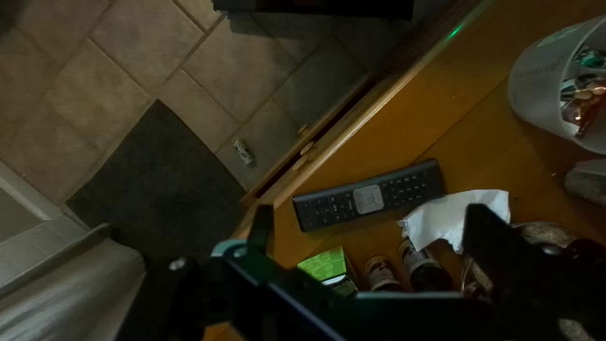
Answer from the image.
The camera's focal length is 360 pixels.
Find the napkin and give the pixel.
column 437, row 219
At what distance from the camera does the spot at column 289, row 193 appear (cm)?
~47.6 cm
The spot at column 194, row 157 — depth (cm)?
~133.8 cm
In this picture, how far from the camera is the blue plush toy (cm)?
I don't see a blue plush toy.
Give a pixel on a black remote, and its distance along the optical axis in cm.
column 369, row 196, 45.1 cm
